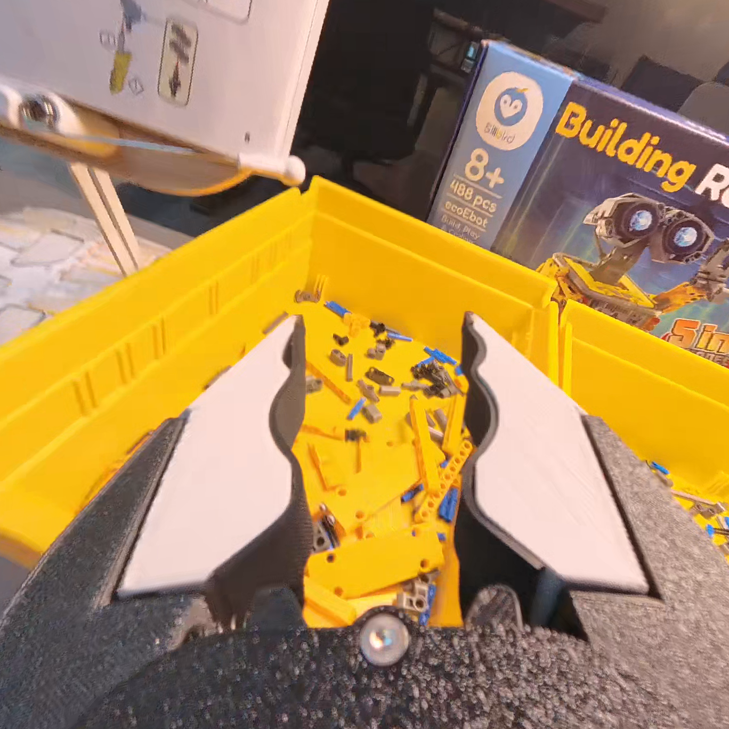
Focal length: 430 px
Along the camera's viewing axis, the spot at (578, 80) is 26.2 centimetres out.
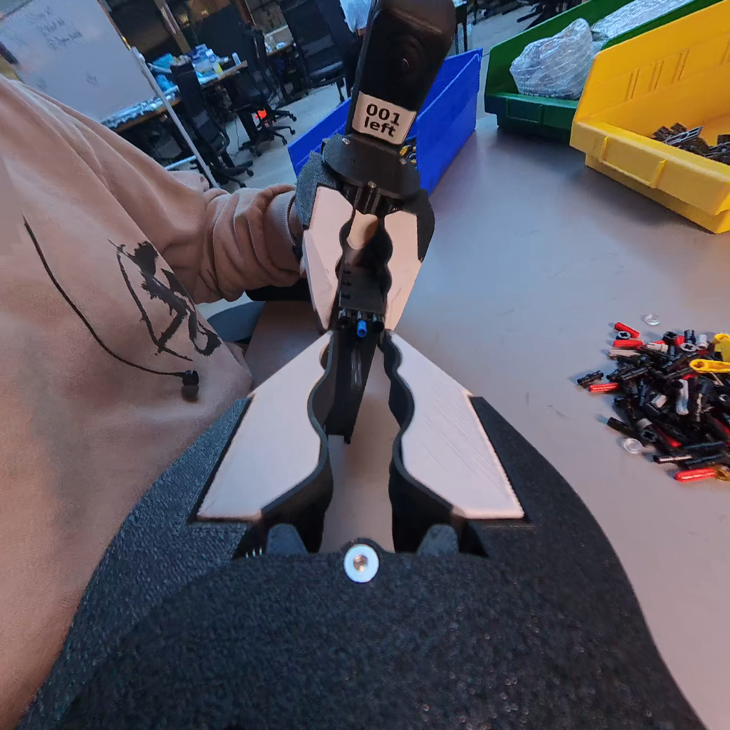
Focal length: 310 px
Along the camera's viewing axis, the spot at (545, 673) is 4.1 centimetres out.
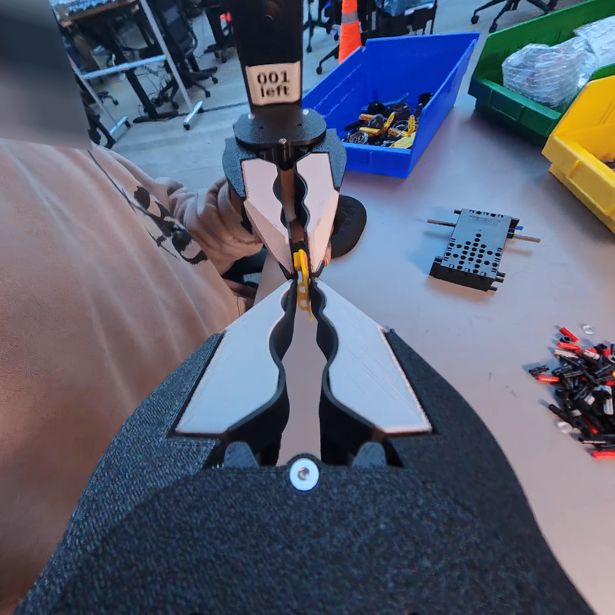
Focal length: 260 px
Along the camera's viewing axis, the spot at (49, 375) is 17.4 centimetres out.
